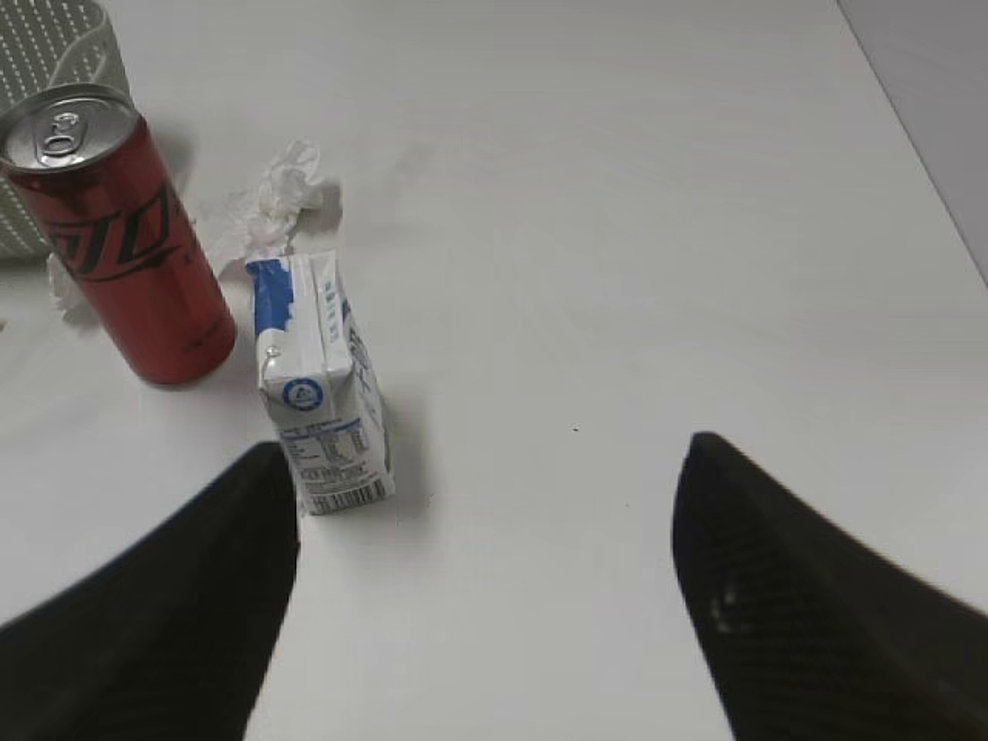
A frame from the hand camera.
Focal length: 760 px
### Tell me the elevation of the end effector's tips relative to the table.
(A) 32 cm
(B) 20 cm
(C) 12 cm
B

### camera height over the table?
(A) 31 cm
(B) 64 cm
A

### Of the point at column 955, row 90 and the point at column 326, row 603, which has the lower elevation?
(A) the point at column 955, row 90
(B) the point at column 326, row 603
B

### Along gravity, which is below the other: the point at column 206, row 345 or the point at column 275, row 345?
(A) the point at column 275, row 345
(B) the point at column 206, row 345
B

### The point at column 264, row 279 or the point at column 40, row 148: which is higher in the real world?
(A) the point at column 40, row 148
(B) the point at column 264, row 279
A

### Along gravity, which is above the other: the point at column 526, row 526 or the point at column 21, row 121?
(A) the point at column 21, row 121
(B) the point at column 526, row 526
A

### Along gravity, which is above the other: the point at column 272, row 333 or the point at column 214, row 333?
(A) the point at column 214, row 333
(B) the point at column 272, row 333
B

